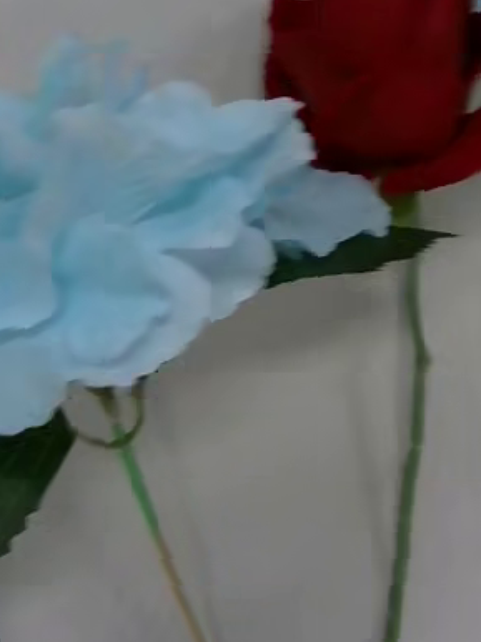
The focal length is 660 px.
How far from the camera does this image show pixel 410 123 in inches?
7.53

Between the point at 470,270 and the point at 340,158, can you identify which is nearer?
the point at 340,158

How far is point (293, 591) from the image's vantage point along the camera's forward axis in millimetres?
275

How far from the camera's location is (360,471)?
274mm

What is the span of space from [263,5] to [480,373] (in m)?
0.18

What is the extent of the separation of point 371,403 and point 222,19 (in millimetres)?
162

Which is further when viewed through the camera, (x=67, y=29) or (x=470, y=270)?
(x=470, y=270)

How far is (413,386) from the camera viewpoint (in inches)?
10.83

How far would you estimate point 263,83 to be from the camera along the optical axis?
239 mm

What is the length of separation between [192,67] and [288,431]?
144 mm

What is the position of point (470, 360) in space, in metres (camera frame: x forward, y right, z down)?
(0.280, 0.100, 0.017)

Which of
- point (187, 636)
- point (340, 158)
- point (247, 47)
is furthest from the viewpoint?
point (187, 636)

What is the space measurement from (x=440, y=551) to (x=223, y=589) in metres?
0.10

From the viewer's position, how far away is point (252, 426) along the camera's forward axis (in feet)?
0.85

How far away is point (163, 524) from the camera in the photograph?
256mm

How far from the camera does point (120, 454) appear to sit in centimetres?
24.7

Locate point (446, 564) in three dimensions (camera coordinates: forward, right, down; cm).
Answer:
(29.2, 9.2, 10.8)

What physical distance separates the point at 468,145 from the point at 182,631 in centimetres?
21.0

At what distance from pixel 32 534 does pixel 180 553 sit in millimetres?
55

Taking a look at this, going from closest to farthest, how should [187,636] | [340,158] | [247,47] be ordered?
[340,158] < [247,47] < [187,636]

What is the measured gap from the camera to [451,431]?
0.28 metres

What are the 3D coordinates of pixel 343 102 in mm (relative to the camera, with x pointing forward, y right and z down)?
(190, 31, -66)

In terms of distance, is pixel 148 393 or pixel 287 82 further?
pixel 148 393
